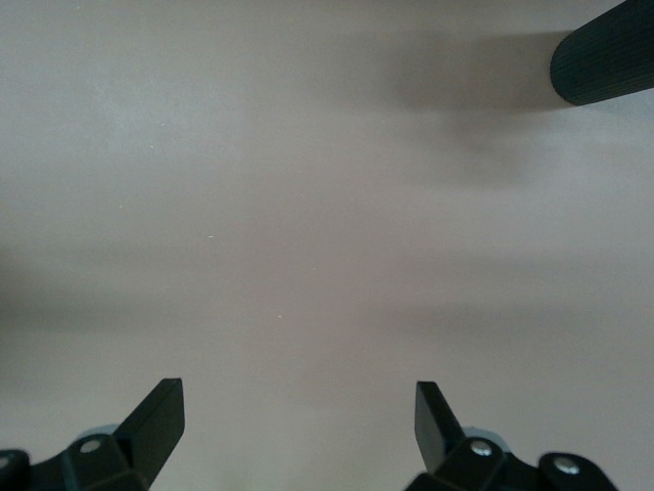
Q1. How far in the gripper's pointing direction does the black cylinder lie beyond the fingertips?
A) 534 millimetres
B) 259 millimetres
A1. B

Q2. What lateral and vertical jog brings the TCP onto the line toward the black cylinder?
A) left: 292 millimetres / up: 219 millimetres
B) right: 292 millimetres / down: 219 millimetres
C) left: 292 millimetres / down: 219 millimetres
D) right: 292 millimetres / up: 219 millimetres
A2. D

